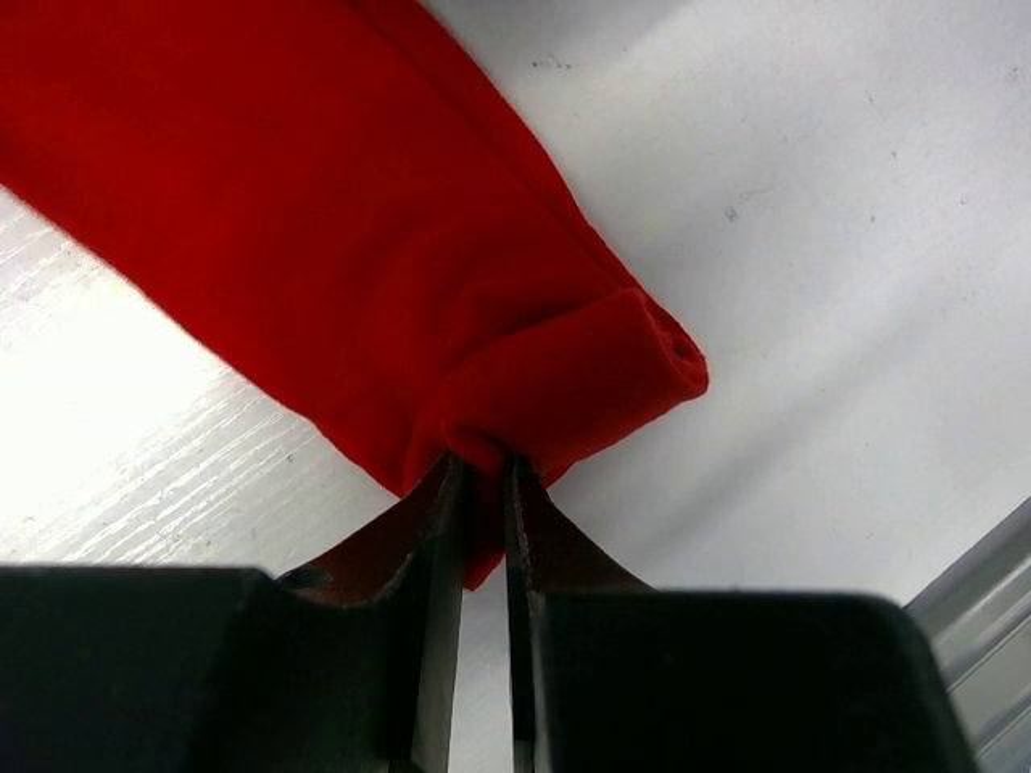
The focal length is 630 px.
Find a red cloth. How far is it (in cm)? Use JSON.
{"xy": [302, 173], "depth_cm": 14.0}
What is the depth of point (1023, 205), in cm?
18.8
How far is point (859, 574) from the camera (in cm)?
19.4
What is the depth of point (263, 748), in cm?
4.0
